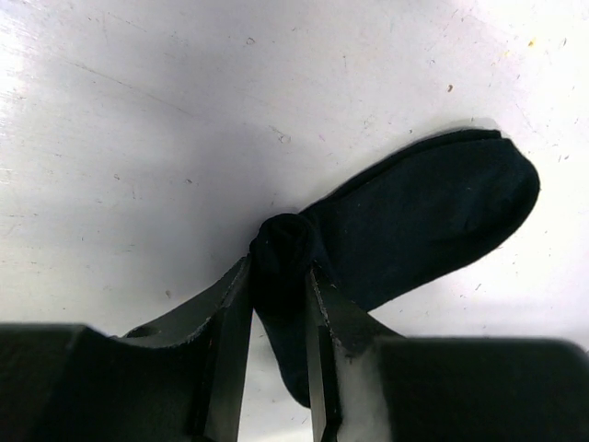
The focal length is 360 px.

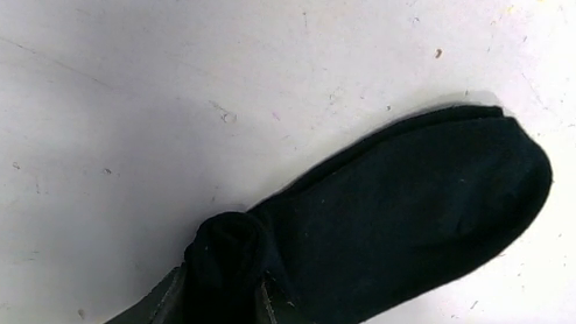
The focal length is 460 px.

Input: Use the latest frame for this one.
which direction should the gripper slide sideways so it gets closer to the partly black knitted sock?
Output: Right
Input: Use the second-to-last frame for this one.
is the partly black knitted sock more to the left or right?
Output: Right
